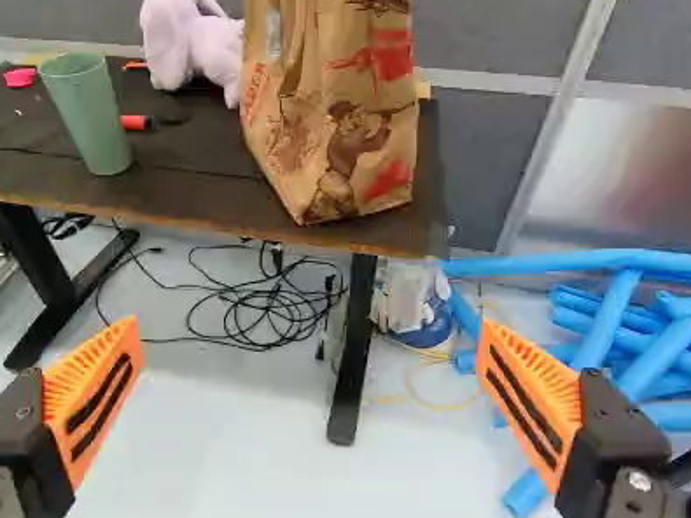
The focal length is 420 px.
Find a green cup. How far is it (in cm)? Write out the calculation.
Location: (77, 79)
Endpoints: (65, 125), (116, 100)
Apparent size = √((116 − 65)² + (125 − 100)²) = 57 px
Physical size ≈ 8.0 cm
Depth = focal length × physical size / apparent size = 420 × 8.0 / 57 = 58.9 cm
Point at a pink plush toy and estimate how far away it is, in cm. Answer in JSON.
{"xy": [191, 39], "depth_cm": 84.0}
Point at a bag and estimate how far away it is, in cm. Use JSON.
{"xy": [326, 77], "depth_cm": 43.8}
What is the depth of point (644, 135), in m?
1.00
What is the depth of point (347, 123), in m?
0.47
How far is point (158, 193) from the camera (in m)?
0.63
